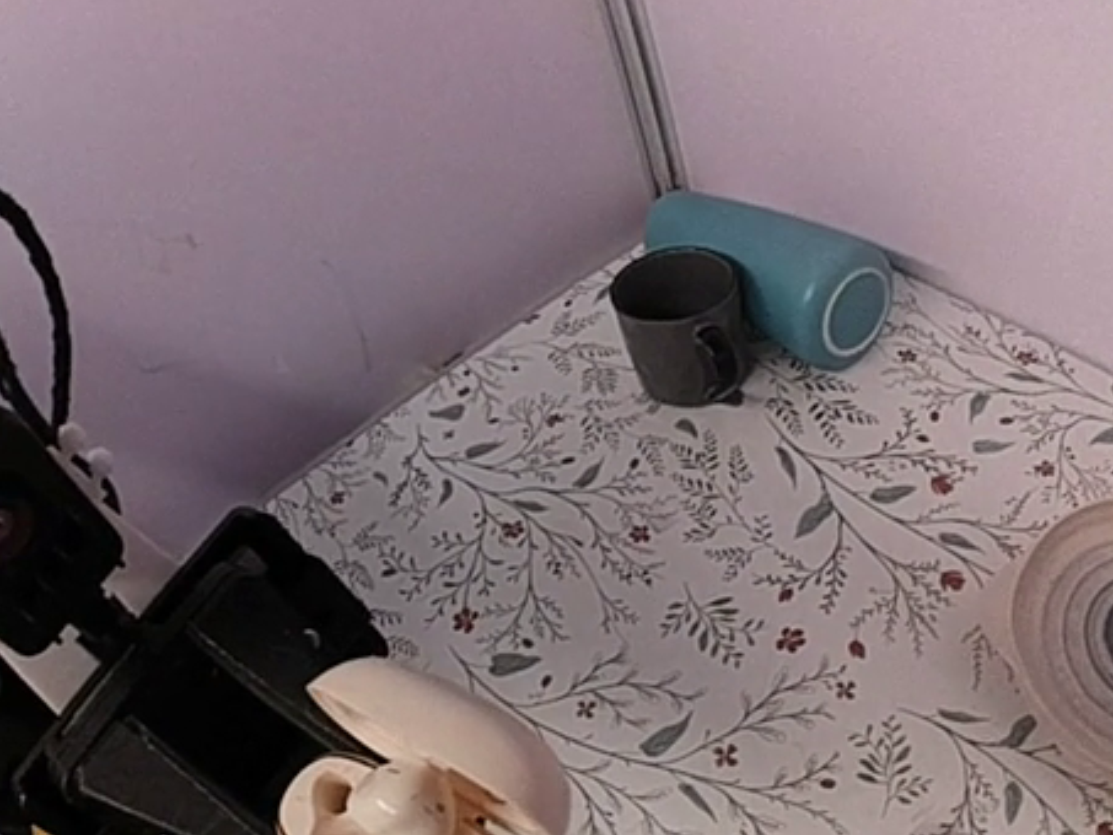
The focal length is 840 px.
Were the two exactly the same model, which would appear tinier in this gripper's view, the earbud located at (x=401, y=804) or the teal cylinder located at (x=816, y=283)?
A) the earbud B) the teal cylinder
B)
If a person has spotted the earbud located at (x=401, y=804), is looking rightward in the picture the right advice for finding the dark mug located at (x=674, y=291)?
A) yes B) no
A)
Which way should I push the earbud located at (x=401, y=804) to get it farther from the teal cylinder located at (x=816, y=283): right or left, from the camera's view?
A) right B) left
B)
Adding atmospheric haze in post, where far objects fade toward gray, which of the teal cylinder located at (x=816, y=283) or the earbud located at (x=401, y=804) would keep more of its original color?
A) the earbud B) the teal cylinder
A)
